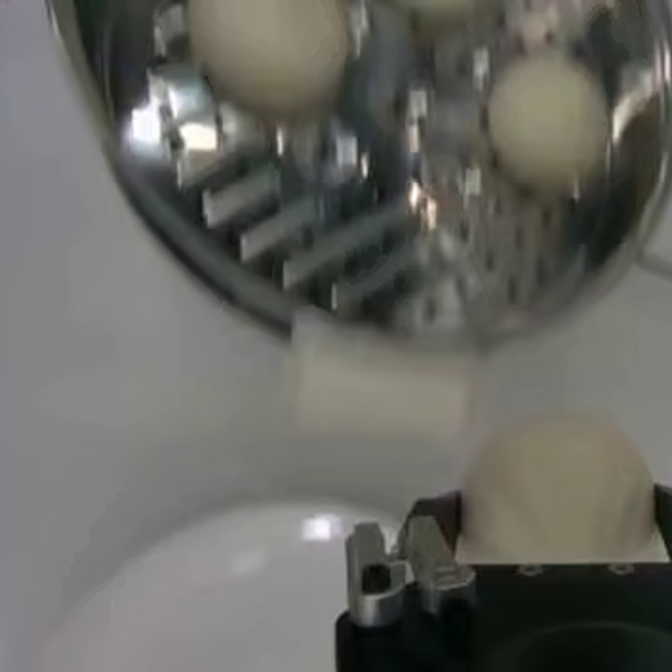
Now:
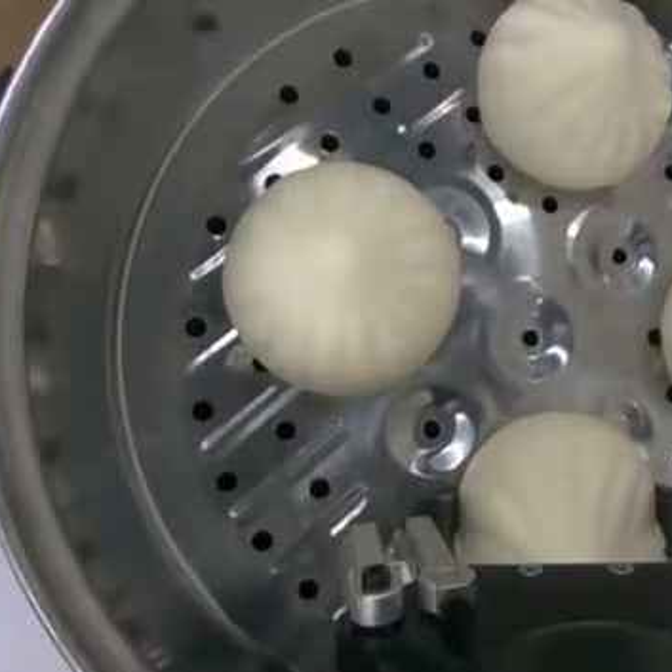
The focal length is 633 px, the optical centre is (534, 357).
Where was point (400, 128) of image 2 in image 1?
out of view
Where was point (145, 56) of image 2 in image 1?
out of view
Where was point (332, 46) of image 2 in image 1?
out of view
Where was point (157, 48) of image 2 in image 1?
out of view
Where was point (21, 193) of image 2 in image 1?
out of view
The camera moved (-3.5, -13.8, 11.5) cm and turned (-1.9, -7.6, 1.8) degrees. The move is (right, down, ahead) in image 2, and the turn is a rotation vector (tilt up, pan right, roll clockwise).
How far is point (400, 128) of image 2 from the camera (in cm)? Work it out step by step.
Same point in image 1: out of view, so can't triangulate
Depth ≈ 23.2 cm
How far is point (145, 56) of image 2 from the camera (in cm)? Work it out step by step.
Same point in image 1: out of view, so can't triangulate
Depth ≈ 17.3 cm
